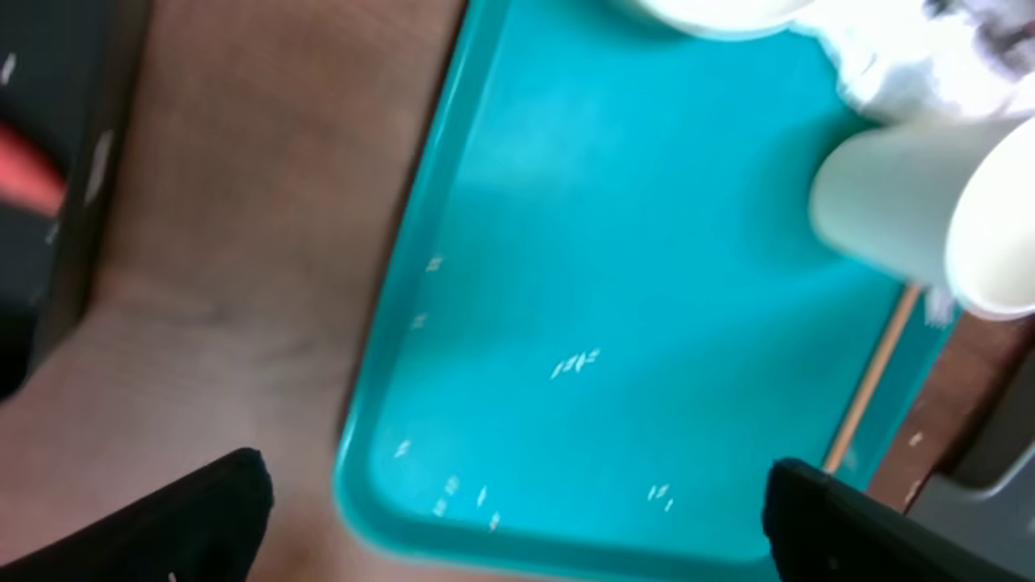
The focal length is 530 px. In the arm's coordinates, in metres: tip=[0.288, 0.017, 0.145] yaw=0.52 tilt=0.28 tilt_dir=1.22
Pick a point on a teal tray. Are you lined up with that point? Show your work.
Teal tray: at (626, 330)
Spot straight below the gripper: (445, 277)
Offset right in the picture ≈ 0.090 m
Offset up in the picture ≈ -0.031 m
Picture right, in the arm's axes = (cos(yaw), sin(yaw)) = (cos(0.52), sin(0.52)) = (0.868, 0.497)
Picture up, in the arm's axes = (-sin(yaw), cos(yaw)) = (-0.497, 0.868)
Move = offset right × picture right + offset up × picture up = 0.090 × (0.868, 0.497) + (-0.031) × (-0.497, 0.868) = (0.094, 0.018) m
New position = tip + move = (0.288, 0.017) + (0.094, 0.018) = (0.382, 0.035) m
Distance to move = √(0.094² + 0.018²) = 0.096 m
Lined up (within 0.02 m)? 0.096 ≥ 0.02, so no
